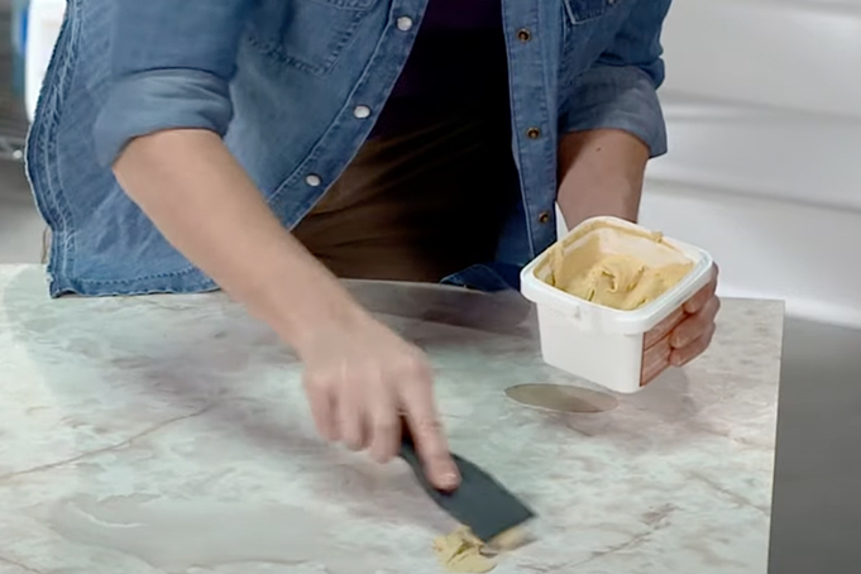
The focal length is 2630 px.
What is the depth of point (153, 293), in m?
1.931
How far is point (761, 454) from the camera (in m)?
1.703
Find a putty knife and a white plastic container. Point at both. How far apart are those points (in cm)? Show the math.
Putty knife: pixel (473, 497), depth ≈ 162.6 cm
White plastic container: pixel (603, 325), depth ≈ 170.7 cm
Difference across the image ≈ 14.1 cm
Depth difference = 170.7 - 162.6 = 8.1 cm
Straight-line distance = √(difference across the image² + depth difference²) = √(14.1² + 8.1²) = 16.3 cm
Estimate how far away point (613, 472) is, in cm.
167.7
